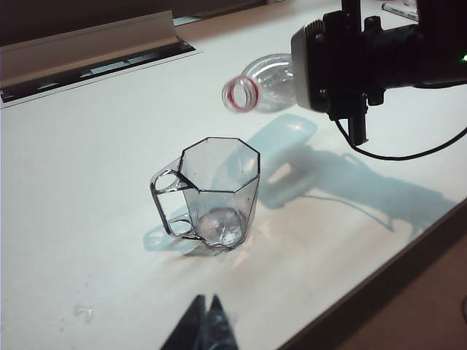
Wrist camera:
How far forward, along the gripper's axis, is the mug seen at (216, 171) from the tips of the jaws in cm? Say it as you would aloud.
Twenty-five centimetres.
